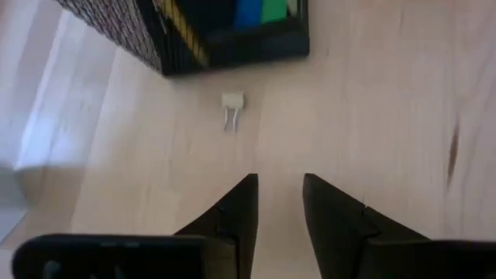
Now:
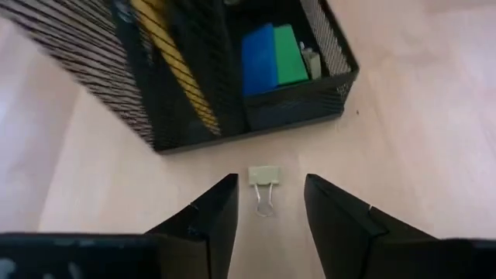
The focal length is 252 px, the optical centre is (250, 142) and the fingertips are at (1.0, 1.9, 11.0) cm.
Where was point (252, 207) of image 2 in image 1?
[221, 126]
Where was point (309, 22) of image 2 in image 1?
out of view
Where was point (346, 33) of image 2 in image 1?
out of view
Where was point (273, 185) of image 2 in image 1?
[238, 109]
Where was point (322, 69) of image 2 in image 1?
[297, 4]
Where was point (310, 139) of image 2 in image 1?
[279, 74]
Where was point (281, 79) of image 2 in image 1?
[264, 17]
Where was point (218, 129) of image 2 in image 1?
[205, 63]
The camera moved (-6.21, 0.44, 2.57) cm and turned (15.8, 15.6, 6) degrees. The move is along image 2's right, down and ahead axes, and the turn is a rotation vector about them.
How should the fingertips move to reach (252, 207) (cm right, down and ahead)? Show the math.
In image 1: (221, 126)
Lens distortion: small
Corrected for the turn = (221, 126) rotated by (-15.8, -15.6, -6) degrees = (148, 205)
Parallax in x = 148 - 252 = -104 px
Pixels from centre = 148 - 250 = -102 px
Depth = (focal length * move right - pixels from centre * move ahead) / parallax = (252 * (-6.21) - (-102) * 2.57) / (-104) = (-1564.92 - (-262.14)) / (-104) = -1302.78 / (-104) = 12.5 cm
Right of the camera = (x - centre x) * depth / focal length = (252 - 250) * 12.5 / 252 = 0.1 cm
Down from the camera = (y - centre y) * depth / focal length = (207 - 142) * 12.5 / 252 = 3.2 cm
From the fingertips = (right, down, depth) - fingertips = (0.1, 3.2, 12.5) - (1.0, 1.9, 11.0) = (-0.9, 1.3, 1.5) cm
Is that point where the fingertips would close? maybe
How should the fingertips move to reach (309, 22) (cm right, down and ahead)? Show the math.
In image 1: out of view, so can't triangulate
Estimated depth ~ 16.6 cm
Right of the camera = (x - centre x) * depth / focal length = (309 - 250) * 16.6 / 252 = 3.9 cm
Down from the camera = (y - centre y) * depth / focal length = (22 - 142) * 16.6 / 252 = -7.9 cm
From the fingertips = (right, down, depth) - fingertips = (3.9, -7.9, 16.6) - (1.0, 1.9, 11.0) = (2.9, -9.8, 5.6) cm
Is that point where the fingertips would close? no
